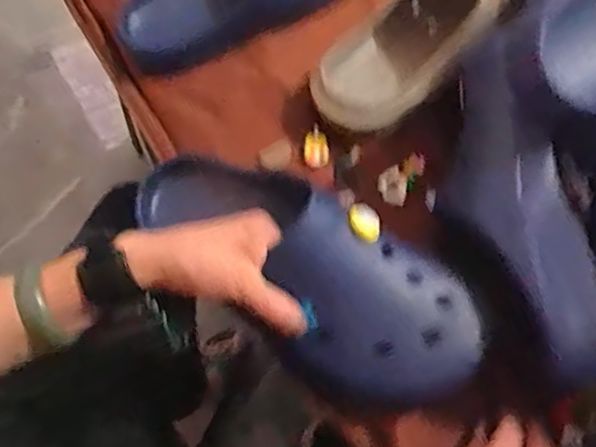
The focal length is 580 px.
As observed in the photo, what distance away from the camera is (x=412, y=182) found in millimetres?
521

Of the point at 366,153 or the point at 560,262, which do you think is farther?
the point at 366,153

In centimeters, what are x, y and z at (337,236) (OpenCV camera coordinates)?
(2.8, 0.9, 41.1)

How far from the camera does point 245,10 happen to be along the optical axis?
562mm

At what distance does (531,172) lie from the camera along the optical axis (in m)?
0.42

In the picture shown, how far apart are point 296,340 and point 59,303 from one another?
0.558ft

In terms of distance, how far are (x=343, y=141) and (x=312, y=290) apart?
180 millimetres

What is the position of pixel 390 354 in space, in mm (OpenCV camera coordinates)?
(66, 94, 414)

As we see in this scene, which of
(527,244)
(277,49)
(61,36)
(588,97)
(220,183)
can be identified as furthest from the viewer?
(61,36)

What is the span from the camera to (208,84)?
1.873ft

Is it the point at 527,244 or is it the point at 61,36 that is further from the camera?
the point at 61,36

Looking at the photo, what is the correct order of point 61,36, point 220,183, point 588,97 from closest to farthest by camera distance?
1. point 588,97
2. point 220,183
3. point 61,36

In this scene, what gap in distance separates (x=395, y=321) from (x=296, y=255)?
0.280 ft

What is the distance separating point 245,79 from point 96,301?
26.5cm

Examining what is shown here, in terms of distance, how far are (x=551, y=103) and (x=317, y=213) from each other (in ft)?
0.72

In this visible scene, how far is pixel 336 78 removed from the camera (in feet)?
1.79

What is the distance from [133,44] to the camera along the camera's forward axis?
57.3 cm

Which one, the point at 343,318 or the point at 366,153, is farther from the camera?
the point at 366,153

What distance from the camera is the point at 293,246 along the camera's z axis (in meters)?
0.41

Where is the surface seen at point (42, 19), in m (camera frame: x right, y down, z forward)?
(-0.611, -0.487, 1.379)

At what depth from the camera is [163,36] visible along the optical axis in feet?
1.87

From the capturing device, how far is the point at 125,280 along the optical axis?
42.0 cm

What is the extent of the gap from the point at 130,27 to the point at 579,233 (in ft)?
1.46
